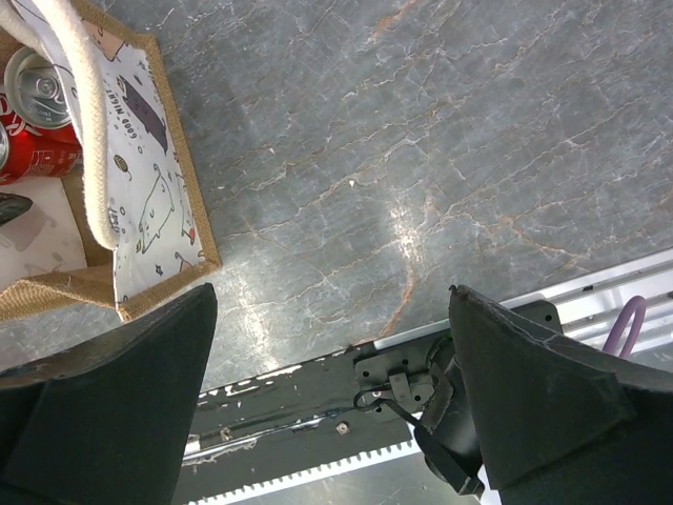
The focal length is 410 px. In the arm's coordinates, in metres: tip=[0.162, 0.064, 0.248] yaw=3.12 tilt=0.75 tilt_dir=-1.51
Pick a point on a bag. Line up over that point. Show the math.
Bag: pixel (137, 204)
Spot straight below the gripper: (351, 236)
Error right in the picture ≈ -0.140 m
Error up in the picture ≈ 0.031 m
Picture right, in the arm's axes = (cos(yaw), sin(yaw)) = (cos(3.12), sin(3.12)) = (-1.000, 0.022)
Picture up, in the arm's axes = (-sin(yaw), cos(yaw)) = (-0.022, -1.000)
Move = error right × picture right + error up × picture up = -0.140 × (-1.000, 0.022) + 0.031 × (-0.022, -1.000) = (0.139, -0.034) m
Target = tip + move = (0.162, 0.064) + (0.139, -0.034) = (0.301, 0.030) m
Length of the move = √(0.139² + (-0.034)²) = 0.143 m
Already lined up (within 0.02 m)? 0.143 ≥ 0.02, so no
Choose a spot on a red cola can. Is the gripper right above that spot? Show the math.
Red cola can: pixel (28, 153)
Spot straight below the gripper: (351, 236)
Error right in the picture ≈ -0.222 m
Error up in the picture ≈ 0.066 m
Picture right, in the arm's axes = (cos(yaw), sin(yaw)) = (cos(3.12), sin(3.12)) = (-1.000, 0.022)
Picture up, in the arm's axes = (-sin(yaw), cos(yaw)) = (-0.022, -1.000)
Move = error right × picture right + error up × picture up = -0.222 × (-1.000, 0.022) + 0.066 × (-0.022, -1.000) = (0.221, -0.071) m
Target = tip + move = (0.162, 0.064) + (0.221, -0.071) = (0.383, -0.007) m
Length of the move = √(0.221² + (-0.071)²) = 0.232 m
Lined up (within 0.02 m)? 0.232 ≥ 0.02, so no
